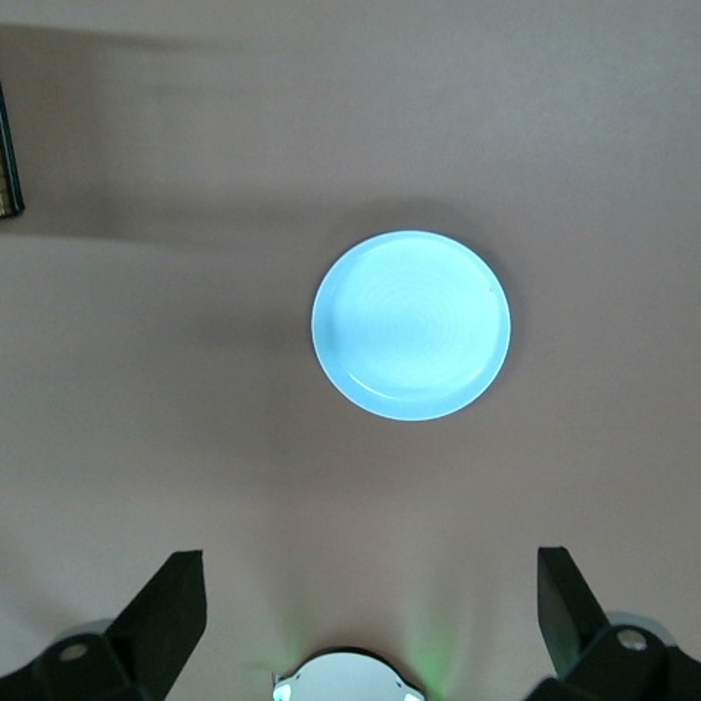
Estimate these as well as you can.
The forward offset of the pale blue plate at (412, 324) from the gripper's fingertips along the gripper's axis is 38.2 cm.
To point right at the pale blue plate at (412, 324), the image-frame shift for the gripper is up.
The horizontal offset in the image from the tool tip to the pale blue plate at (412, 324) is 1.9 cm to the right.
